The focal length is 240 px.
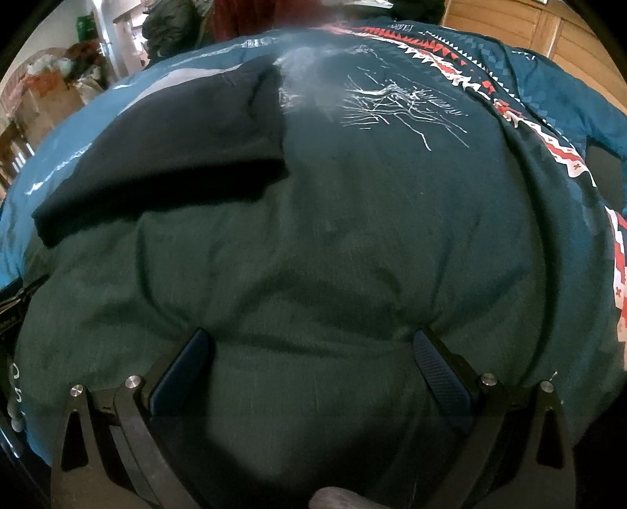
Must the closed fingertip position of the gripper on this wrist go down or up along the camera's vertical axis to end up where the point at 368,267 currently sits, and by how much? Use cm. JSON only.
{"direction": "up", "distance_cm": 3.4}

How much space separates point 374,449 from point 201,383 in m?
0.08

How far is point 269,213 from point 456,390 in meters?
0.12

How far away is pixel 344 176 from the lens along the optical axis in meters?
0.14

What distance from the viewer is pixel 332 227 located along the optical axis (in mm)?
119

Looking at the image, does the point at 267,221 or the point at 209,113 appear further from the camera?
the point at 209,113

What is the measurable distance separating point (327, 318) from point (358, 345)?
18 mm

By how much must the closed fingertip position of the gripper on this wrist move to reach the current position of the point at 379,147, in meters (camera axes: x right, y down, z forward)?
(0.045, -0.116, 0.023)

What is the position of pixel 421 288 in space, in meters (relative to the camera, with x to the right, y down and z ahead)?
(0.048, 0.012, 0.100)

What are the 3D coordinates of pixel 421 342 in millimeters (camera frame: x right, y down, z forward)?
(44, 33, 89)

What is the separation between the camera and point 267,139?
0.496 feet

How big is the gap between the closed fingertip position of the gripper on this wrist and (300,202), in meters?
0.07

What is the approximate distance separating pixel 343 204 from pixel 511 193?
0.12m

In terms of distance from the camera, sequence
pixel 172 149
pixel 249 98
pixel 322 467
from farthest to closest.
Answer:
pixel 249 98 > pixel 172 149 > pixel 322 467

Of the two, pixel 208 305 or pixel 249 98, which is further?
pixel 249 98

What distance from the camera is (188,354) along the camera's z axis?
82mm

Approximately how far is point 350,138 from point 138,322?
0.18 meters

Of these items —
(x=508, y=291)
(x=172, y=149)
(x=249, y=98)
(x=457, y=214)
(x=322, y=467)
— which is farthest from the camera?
(x=249, y=98)

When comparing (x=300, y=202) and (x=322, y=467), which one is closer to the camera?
(x=322, y=467)

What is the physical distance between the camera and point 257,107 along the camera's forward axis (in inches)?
7.20

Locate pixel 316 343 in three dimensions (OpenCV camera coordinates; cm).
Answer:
(0.1, 3.3, 9.3)

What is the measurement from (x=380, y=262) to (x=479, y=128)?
0.593 feet

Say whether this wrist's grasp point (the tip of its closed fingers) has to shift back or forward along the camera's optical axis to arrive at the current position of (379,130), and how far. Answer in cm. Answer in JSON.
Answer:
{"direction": "forward", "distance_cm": 3.4}

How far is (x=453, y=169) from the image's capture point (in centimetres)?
13.3

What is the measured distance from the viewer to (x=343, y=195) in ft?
0.43

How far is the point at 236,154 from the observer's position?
0.450 ft

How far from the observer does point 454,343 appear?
8.7 cm
